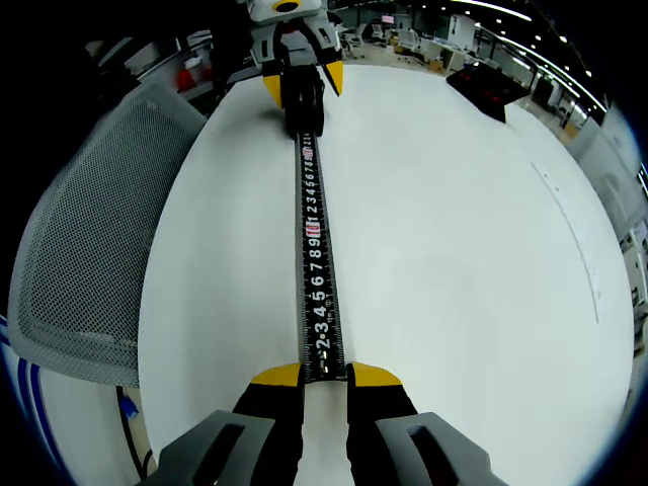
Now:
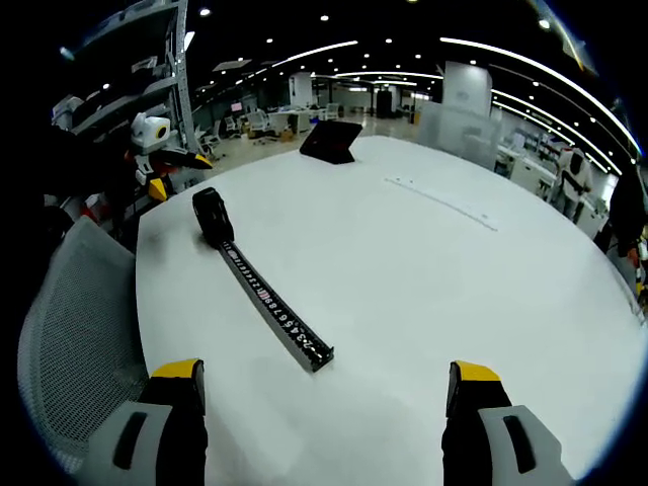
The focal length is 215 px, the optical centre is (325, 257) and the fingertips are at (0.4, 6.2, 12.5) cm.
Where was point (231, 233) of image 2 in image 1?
[320, 125]
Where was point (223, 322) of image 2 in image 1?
[248, 240]
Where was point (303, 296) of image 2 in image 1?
[359, 250]
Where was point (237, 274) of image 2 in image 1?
[297, 182]
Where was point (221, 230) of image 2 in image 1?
[307, 117]
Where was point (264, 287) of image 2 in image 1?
[321, 218]
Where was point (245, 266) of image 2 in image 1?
[314, 176]
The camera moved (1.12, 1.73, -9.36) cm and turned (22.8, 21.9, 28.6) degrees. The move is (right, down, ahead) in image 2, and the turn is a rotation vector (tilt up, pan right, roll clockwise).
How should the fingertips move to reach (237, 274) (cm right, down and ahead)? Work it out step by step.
In image 1: (297, 182)
Lens distortion: too large to triangulate
Depth: about 26.1 cm
Right of the camera: about -11.4 cm
Down from the camera: about 2.2 cm
From the fingertips = (right, down, depth) - fingertips = (-11.4, 2.2, 26.1) - (0.4, 6.2, 12.5) = (-11.8, -4.0, 13.6) cm
Would closing now pinch that exact spot? no
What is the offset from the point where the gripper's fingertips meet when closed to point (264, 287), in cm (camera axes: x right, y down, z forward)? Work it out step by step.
In image 1: (321, 218)
Lens distortion: small
With the camera's turn undone = (321, 218) rotated by (-22.8, -21.9, -28.6) degrees = (238, 332)
Shift in y = 332 - 287 = 45 px
Pixels from centre = 332 - 257 = 75 px
Depth = (focal length * move down - pixels from centre * move ahead) / shift = (215 * 1.73 - 75 * (-9.36)) / 45 = (371.95 - (-702)) / 45 = 1073.95 / 45 = 23.9 cm
Right of the camera: about -7.0 cm
Down from the camera: about 3.4 cm
From the fingertips = (right, down, depth) - fingertips = (-7.0, 3.4, 23.9) - (0.4, 6.2, 12.5) = (-7.4, -2.8, 11.4) cm
Would closing now pinch that exact spot? no
